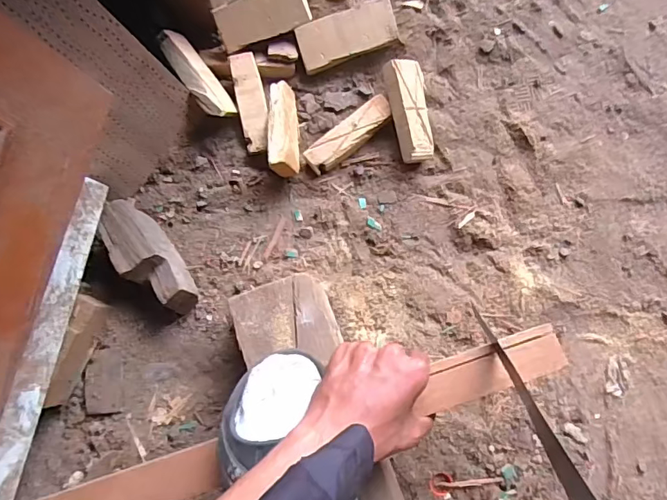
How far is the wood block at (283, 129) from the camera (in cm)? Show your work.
Edge pixels: (283, 80), (283, 177)
Real span ≈ 12.5 cm
Apparent span = 177 - 80 = 97 px
Focal length ≈ 490 px
Depth = focal length * real span / apparent span = 490 * 12.5 / 97 = 63.1 cm
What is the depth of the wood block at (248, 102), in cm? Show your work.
Edge pixels: (240, 52), (263, 152)
Real span ≈ 13.1 cm
Apparent span = sqrt((263 - 240)^2 + (152 - 52)^2) = 103 px
Depth = focal length * real span / apparent span = 490 * 13.1 / 103 = 62.3 cm
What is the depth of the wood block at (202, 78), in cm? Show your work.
Edge pixels: (163, 29), (226, 116)
Real span ≈ 13.5 cm
Apparent span = sqrt((226 - 163)^2 + (116 - 29)^2) = 107 px
Depth = focal length * real span / apparent span = 490 * 13.5 / 107 = 61.8 cm
